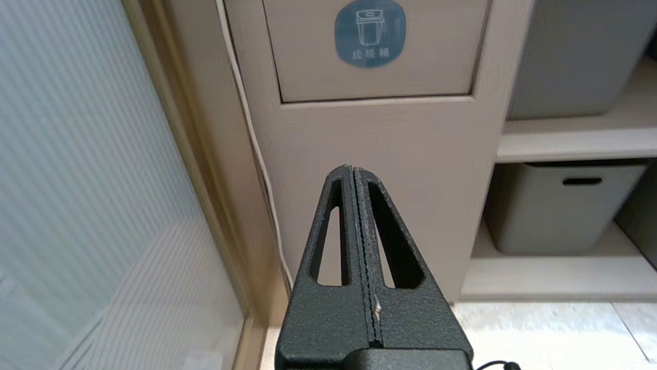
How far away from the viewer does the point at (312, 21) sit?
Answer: 0.509 m.
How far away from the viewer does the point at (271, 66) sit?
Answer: 0.543 m.
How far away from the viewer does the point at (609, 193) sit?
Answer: 0.801 m.
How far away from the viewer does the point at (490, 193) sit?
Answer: 0.975 m.
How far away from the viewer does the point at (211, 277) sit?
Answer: 0.627 m.
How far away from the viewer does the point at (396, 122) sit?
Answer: 0.593 m.
